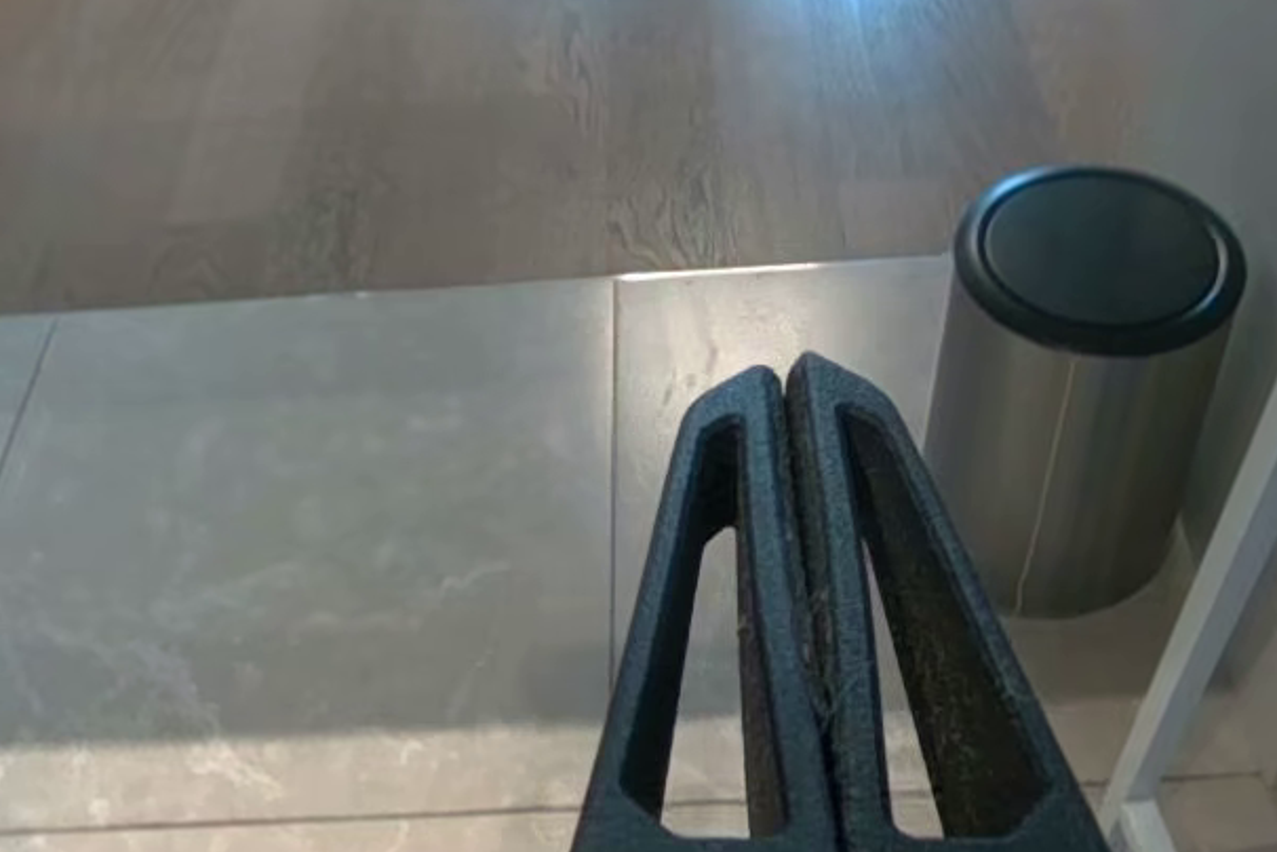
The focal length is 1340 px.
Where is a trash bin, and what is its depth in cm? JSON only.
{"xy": [1098, 260], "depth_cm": 95.9}
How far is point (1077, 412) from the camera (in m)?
0.957
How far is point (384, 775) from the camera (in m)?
1.059
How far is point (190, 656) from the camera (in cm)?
113.8
